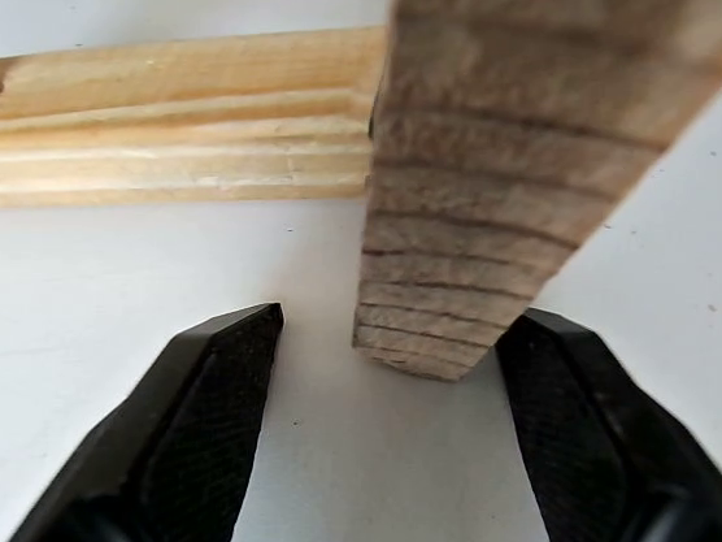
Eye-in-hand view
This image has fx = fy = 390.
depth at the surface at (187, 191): 11.7 cm.
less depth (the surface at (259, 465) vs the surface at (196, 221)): The surface at (259, 465).
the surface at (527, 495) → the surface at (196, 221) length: 11.2 cm.
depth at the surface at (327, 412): 8.9 cm.
